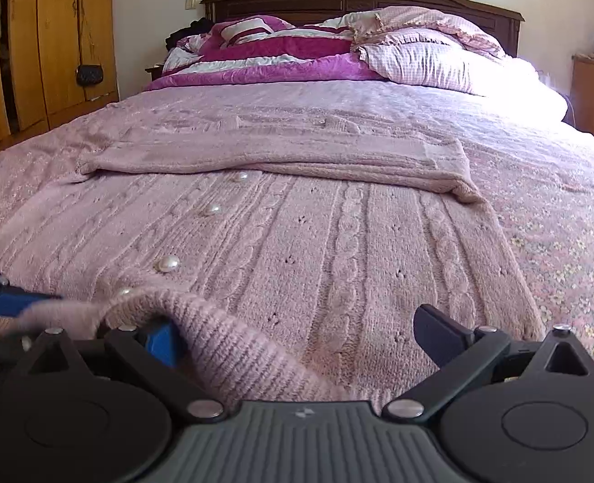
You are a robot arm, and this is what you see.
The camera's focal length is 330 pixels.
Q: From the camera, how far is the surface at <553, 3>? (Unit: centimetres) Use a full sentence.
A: The depth of the surface at <553, 3> is 137.7 cm.
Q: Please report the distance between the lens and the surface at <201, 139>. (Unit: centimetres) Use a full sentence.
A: From the look of it, the surface at <201, 139> is 41.1 cm from the camera.
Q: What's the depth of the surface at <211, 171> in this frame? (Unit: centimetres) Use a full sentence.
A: From the lens, the surface at <211, 171> is about 35.2 cm away.
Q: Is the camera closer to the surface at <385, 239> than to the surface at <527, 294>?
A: Nope.
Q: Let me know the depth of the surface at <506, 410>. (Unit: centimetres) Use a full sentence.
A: From the viewpoint of this photo, the surface at <506, 410> is 5.0 cm away.
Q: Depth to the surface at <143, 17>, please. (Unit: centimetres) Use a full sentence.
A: The surface at <143, 17> is at a depth of 208.7 cm.
